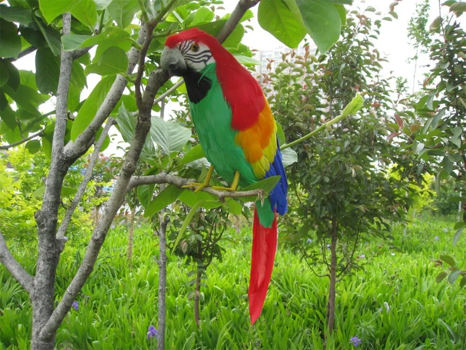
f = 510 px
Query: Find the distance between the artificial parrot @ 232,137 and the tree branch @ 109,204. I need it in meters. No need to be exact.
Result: around 0.19 m
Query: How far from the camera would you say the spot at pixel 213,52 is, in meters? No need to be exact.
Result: around 0.64 m
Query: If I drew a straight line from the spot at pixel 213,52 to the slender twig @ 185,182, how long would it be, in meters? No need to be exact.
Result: around 0.17 m
